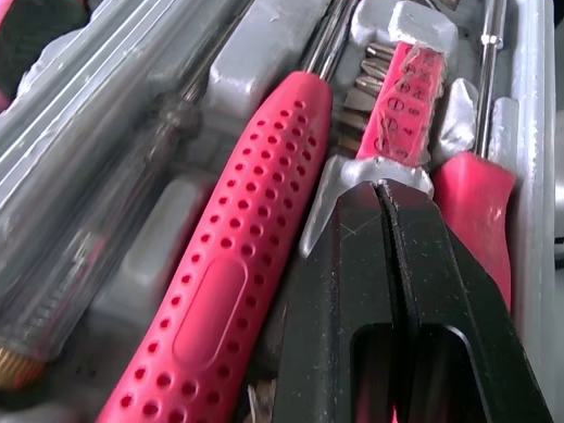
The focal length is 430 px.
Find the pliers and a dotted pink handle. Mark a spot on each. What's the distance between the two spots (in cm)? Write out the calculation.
Pliers: pixel (403, 278), depth ~ 6.2 cm
Dotted pink handle: pixel (183, 376), depth ~ 7.8 cm
Difference in the image plane ~ 4.4 cm
Depth difference = 7.8 - 6.2 = 1.6 cm
Distance = sqrt(difference in the image plane**2 + depth difference**2) = sqrt(4.4**2 + 1.6**2) = 4.7 cm
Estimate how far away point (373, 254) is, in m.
0.066
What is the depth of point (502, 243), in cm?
10.7
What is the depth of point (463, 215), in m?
0.109
